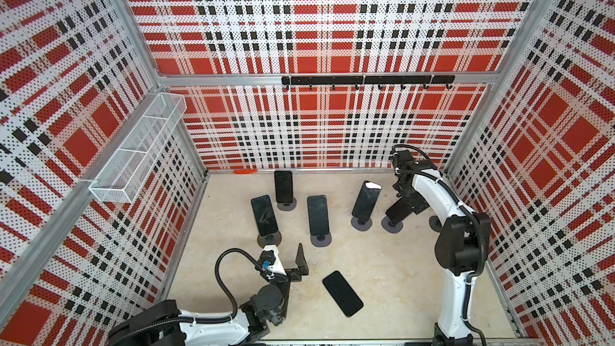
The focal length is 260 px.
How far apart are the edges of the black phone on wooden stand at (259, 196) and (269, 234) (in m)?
0.142
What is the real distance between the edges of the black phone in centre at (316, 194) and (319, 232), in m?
0.137
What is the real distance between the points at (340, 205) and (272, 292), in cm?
57.7
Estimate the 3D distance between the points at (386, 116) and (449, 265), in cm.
68.9
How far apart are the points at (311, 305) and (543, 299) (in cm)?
69.4
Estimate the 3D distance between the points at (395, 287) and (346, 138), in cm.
64.5
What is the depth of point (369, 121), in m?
1.088
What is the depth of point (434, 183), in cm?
65.1
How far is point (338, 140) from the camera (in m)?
1.167
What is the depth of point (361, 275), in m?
0.914
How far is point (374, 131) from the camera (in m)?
1.134
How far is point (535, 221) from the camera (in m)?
0.789
